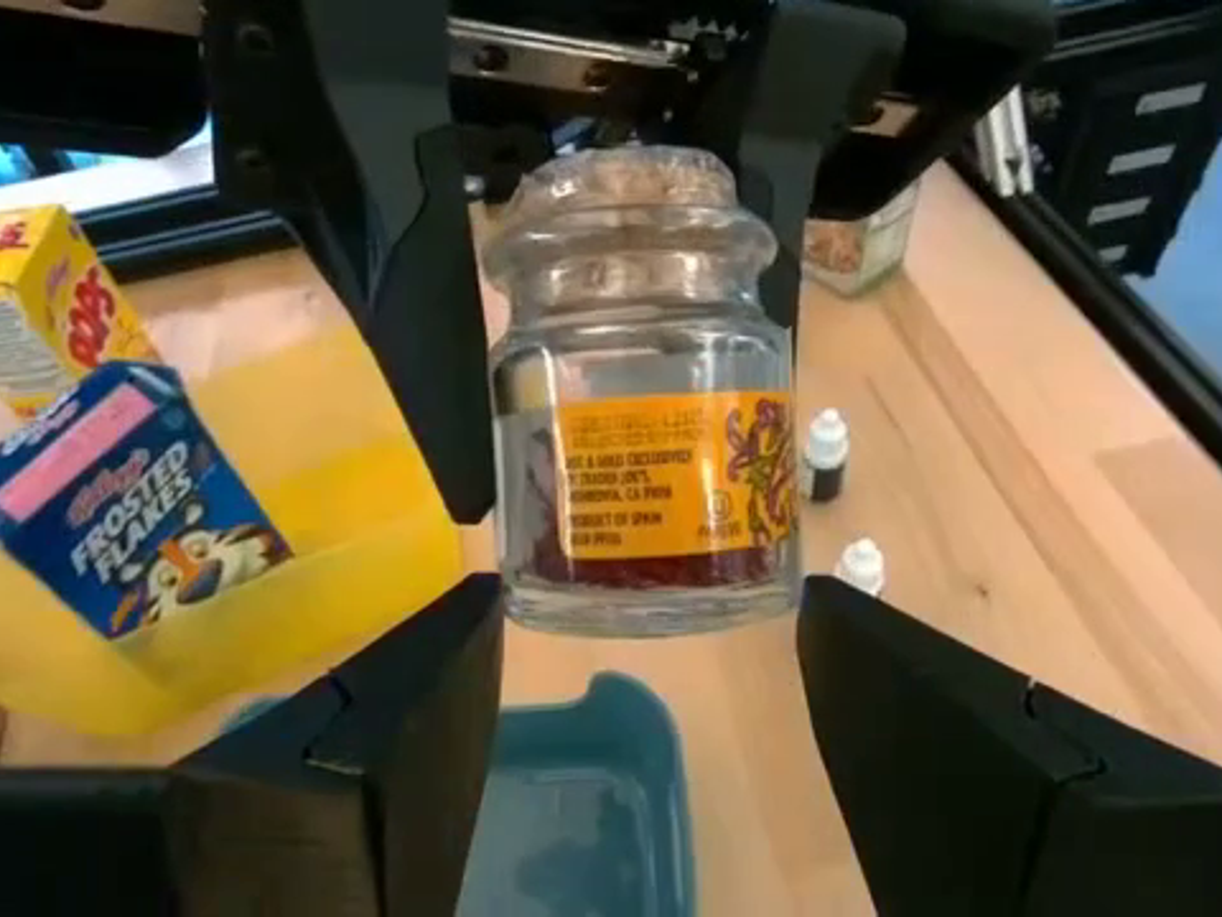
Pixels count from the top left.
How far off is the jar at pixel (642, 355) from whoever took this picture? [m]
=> That's 0.092 m.
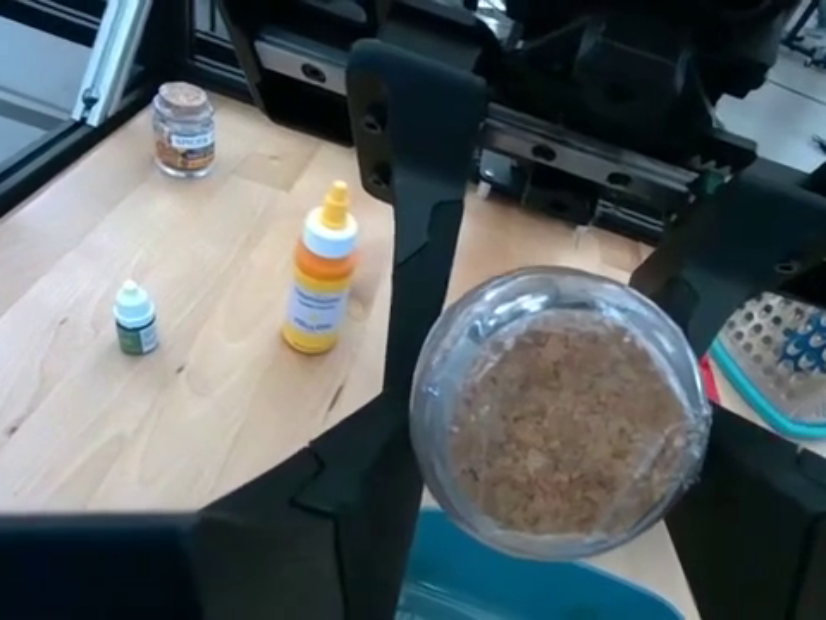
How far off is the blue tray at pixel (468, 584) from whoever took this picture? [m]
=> That's 0.272 m.
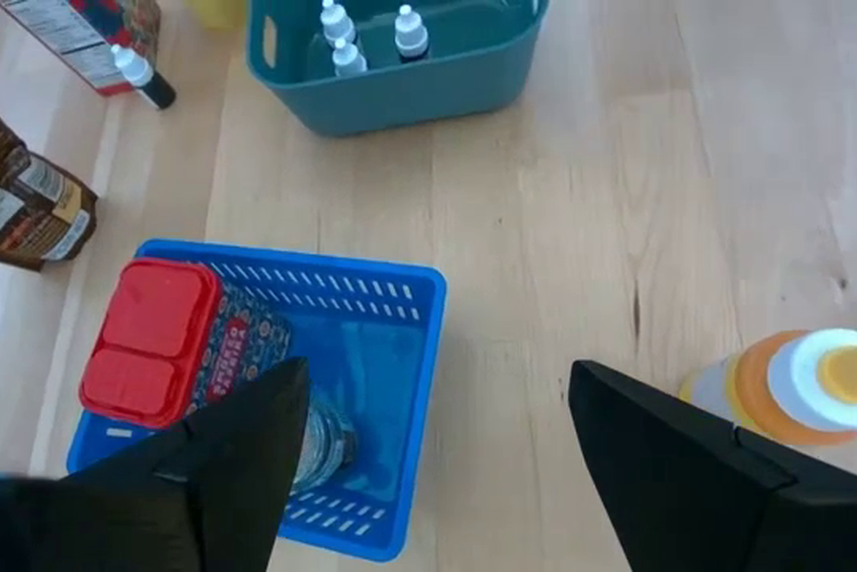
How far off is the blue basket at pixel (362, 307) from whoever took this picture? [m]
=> That's 0.256 m.
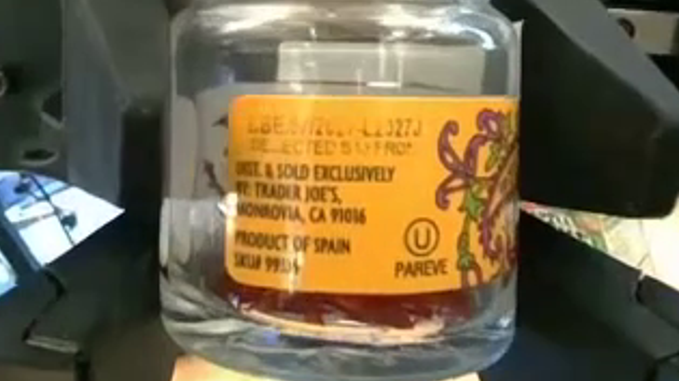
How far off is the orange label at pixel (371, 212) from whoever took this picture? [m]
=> That's 0.065 m.
